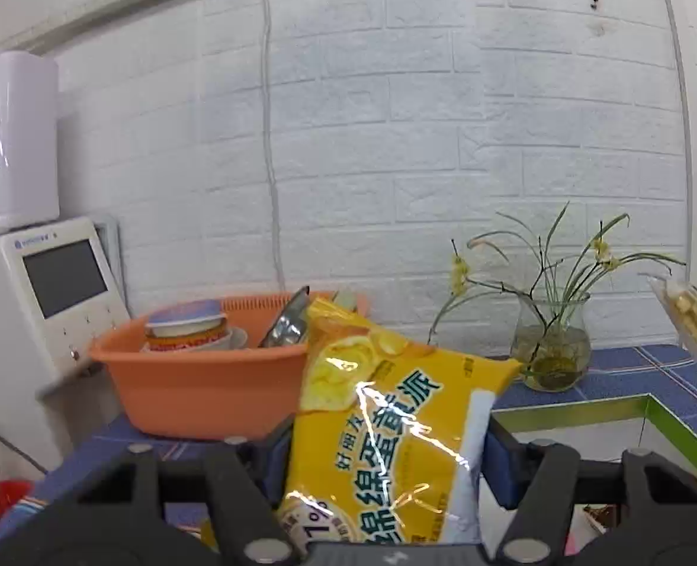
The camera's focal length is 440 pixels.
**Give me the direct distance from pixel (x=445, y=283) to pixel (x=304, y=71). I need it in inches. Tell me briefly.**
It's about 15.1 inches.

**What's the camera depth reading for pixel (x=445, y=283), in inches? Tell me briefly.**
Around 25.2 inches.

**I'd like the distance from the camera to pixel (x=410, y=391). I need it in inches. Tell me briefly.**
I'd say 5.1 inches.

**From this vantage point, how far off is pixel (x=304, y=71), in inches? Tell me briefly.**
It's about 23.9 inches away.

